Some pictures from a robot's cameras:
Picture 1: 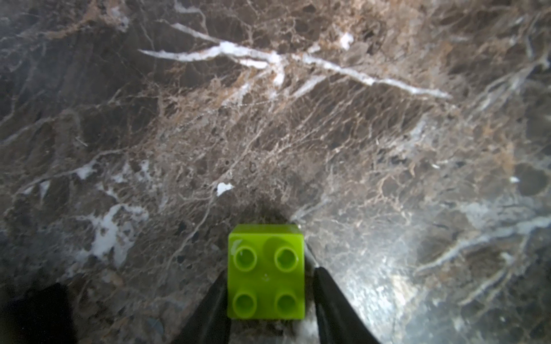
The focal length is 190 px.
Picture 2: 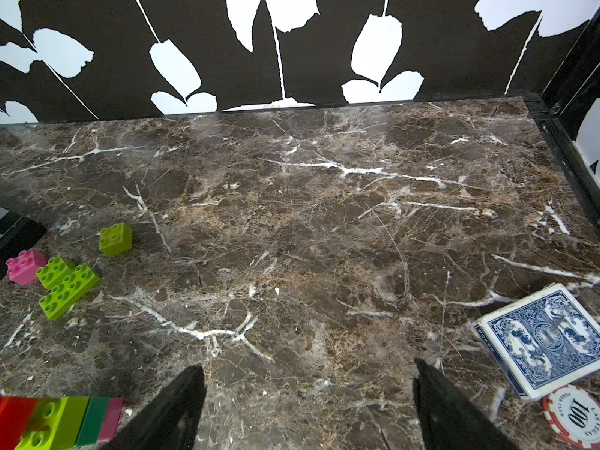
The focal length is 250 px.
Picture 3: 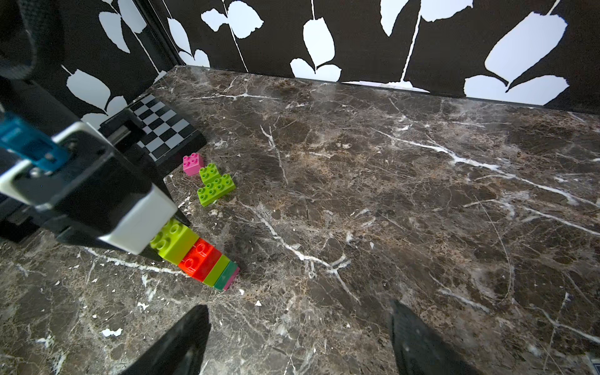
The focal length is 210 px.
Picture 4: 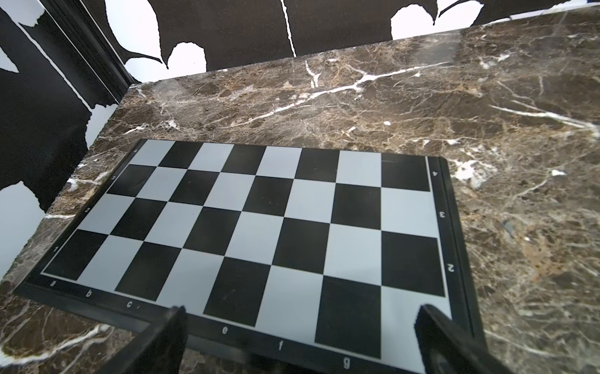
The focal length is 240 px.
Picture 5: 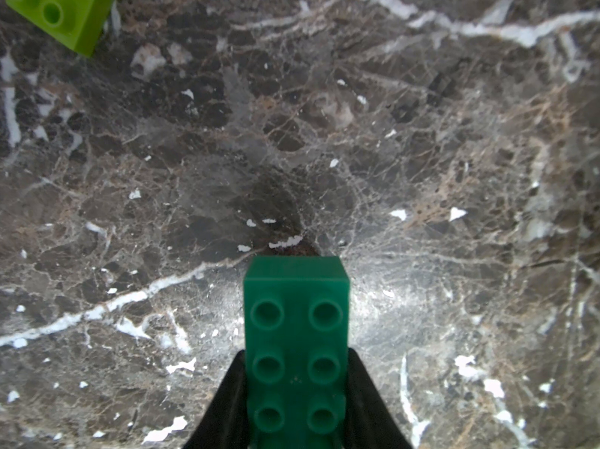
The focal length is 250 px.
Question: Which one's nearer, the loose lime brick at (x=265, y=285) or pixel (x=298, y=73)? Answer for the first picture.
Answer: loose lime brick at (x=265, y=285)

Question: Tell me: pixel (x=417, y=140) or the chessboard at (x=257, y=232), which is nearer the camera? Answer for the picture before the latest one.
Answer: chessboard at (x=257, y=232)

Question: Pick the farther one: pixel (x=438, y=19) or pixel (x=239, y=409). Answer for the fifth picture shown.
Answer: pixel (x=438, y=19)

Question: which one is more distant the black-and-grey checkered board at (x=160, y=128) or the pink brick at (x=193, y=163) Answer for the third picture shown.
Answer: black-and-grey checkered board

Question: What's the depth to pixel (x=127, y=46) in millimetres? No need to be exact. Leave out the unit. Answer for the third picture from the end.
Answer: 612

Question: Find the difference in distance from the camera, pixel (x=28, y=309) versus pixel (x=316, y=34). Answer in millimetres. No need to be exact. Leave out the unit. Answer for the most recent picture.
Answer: 25

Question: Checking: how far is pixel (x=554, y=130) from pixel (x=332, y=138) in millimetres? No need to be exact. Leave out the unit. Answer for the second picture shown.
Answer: 346

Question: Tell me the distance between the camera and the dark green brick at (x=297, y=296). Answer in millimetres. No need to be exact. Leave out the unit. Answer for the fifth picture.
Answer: 73

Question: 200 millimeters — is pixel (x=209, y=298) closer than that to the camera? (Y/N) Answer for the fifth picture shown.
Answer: Y

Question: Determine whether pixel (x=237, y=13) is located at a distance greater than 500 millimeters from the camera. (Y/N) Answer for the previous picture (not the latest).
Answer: N

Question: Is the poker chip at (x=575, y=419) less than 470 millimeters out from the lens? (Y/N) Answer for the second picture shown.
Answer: Y

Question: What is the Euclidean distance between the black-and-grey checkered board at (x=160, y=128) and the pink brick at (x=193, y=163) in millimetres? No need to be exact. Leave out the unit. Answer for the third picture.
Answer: 146

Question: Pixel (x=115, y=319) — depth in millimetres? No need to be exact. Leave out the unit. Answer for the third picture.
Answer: 288

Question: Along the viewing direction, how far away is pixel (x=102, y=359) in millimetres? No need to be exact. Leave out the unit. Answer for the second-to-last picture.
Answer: 150

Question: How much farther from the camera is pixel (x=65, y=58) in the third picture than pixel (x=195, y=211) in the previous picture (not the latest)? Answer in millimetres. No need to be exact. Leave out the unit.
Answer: 345

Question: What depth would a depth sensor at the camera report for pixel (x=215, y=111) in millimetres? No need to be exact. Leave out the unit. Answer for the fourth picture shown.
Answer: 298

